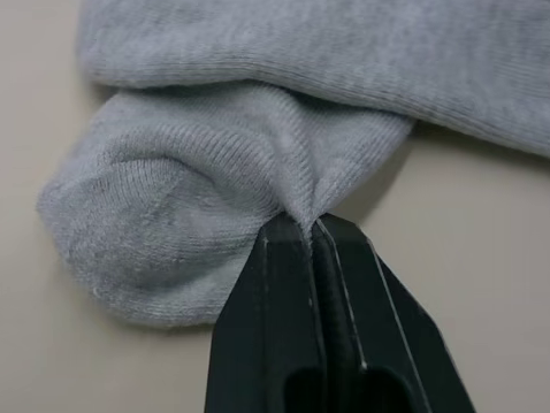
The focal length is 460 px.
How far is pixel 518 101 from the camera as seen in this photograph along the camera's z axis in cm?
10.5

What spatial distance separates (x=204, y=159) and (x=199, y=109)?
17 millimetres

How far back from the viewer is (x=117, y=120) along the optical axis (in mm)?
108

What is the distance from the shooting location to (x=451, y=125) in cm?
10.5

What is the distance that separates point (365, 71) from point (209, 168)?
0.042 metres

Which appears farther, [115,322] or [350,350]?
[115,322]

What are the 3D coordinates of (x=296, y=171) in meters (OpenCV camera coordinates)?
(0.004, -0.007, 0.094)

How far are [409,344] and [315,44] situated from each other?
6.9 cm

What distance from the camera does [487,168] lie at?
0.106m

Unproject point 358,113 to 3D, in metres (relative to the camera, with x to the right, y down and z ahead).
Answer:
(0.019, -0.022, 0.106)

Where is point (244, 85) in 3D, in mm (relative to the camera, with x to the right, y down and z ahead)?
(-7, -28, 106)

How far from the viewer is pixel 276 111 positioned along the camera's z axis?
10.3cm

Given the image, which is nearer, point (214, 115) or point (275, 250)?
point (275, 250)

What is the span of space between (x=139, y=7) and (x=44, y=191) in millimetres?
53

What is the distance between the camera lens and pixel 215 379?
59 millimetres

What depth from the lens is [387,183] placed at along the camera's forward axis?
0.349 feet

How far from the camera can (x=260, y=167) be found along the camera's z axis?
96 millimetres

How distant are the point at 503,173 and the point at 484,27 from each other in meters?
0.037

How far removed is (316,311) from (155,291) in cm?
3.8

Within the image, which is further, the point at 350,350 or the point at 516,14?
the point at 516,14

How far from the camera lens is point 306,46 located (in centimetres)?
10.2
